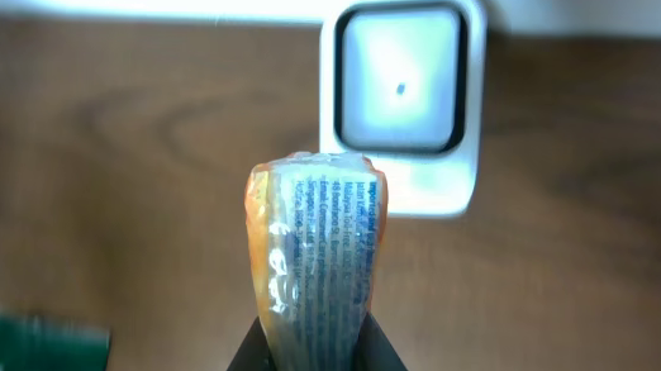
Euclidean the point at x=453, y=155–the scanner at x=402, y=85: 5 cm.
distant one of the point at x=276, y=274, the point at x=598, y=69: The point at x=598, y=69.
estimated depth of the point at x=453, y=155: 23 cm.
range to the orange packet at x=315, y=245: 7 cm.
